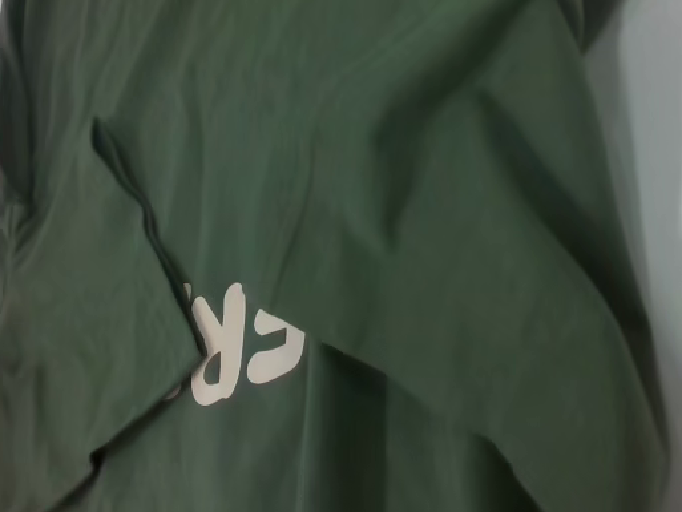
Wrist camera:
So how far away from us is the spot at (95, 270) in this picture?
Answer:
42.2 cm
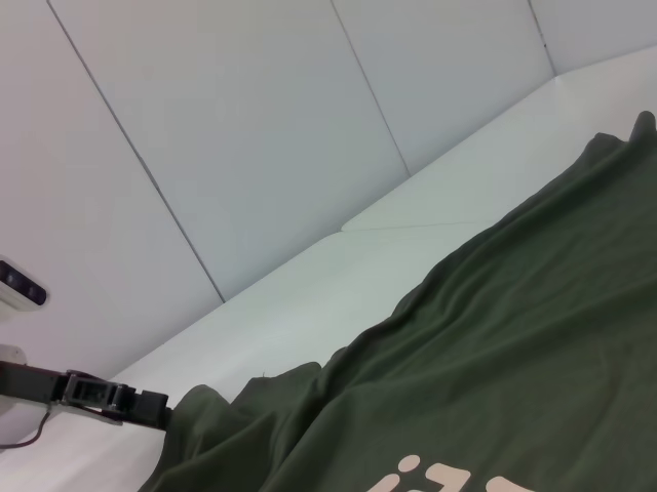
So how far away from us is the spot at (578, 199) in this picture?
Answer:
57.8 cm
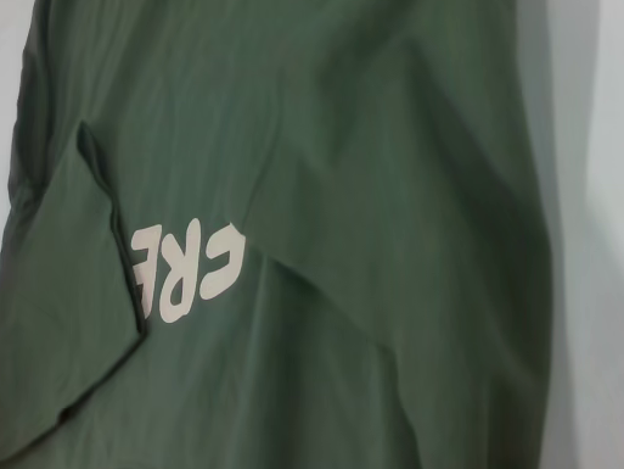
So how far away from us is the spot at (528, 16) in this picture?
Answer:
24.2 cm
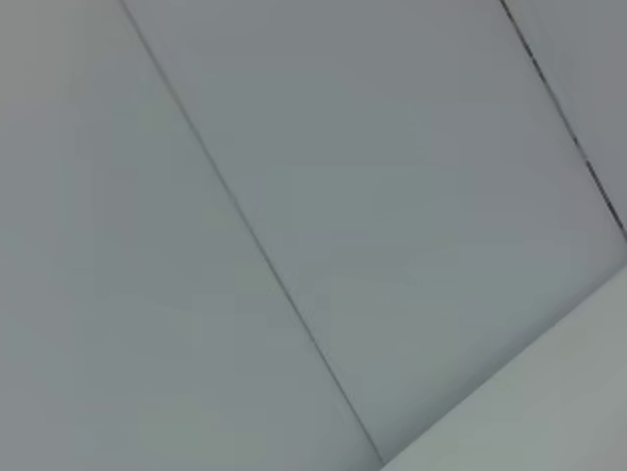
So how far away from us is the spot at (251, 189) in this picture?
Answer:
109.0 cm
